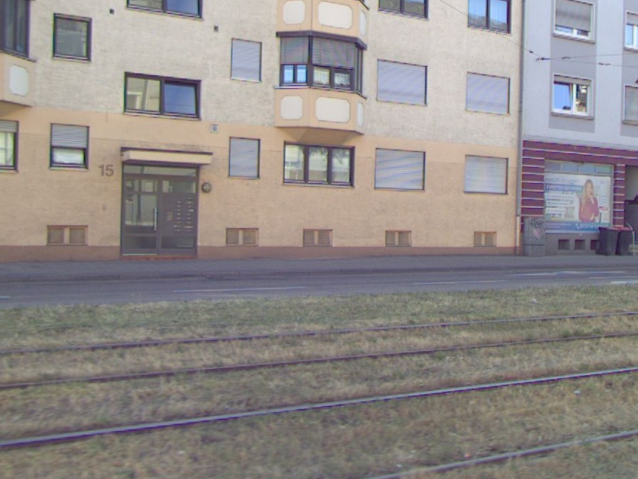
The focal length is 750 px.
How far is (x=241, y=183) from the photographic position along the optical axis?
22.0 meters

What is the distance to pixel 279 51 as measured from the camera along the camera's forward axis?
22203 millimetres

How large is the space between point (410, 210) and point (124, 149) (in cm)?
966

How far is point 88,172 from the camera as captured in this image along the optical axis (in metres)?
20.1

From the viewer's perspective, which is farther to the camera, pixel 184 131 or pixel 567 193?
pixel 567 193

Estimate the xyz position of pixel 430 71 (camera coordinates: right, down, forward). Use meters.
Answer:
(3.77, -5.44, 24.88)

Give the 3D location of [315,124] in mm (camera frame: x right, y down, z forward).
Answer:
(-101, -3354, 22488)

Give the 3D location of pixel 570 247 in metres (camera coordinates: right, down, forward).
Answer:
(9.55, 0.26, 28.01)

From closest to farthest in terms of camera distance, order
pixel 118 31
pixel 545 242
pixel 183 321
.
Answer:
pixel 183 321 < pixel 118 31 < pixel 545 242

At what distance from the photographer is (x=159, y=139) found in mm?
20622

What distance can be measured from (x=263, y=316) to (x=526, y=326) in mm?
3252

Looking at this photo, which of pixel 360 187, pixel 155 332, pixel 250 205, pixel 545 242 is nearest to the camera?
pixel 155 332

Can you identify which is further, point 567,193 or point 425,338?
point 567,193

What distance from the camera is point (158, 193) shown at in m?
21.1

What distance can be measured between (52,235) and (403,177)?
36.2 feet

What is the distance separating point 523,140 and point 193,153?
12.7m

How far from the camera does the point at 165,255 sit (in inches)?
777

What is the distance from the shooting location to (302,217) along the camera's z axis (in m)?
23.0

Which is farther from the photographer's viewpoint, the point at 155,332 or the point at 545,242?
the point at 545,242

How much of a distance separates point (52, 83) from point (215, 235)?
5.90 metres

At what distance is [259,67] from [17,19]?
6657 mm

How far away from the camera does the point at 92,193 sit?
20.1 meters

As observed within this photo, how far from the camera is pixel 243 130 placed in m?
22.0
